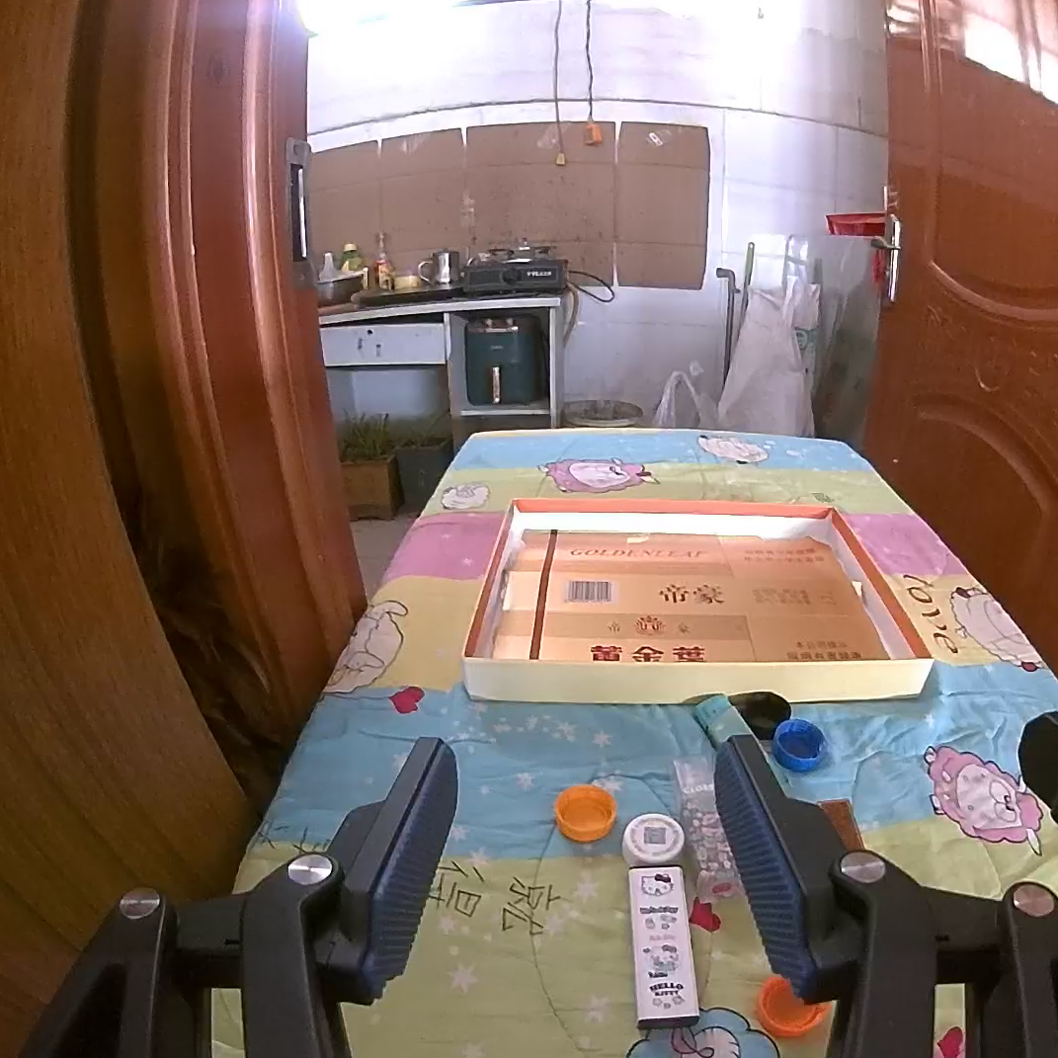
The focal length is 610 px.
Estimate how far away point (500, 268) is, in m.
1.597
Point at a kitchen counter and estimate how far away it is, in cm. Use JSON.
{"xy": [437, 307], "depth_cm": 161.7}
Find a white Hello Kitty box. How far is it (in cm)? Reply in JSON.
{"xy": [664, 943], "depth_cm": 22.6}
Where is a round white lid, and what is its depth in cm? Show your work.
Position in the image: (653, 834)
Opposite edges: (622, 840), (685, 840)
Apparent span = 685 - 622 = 63 px
Actual span ≈ 3.0 cm
Distance from the camera = focal length * actual span / apparent span = 610 * 3.0 / 63 = 29.0 cm
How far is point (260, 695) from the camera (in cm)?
31.0
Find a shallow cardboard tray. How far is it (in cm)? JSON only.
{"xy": [693, 682], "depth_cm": 35.5}
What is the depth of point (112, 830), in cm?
18.4
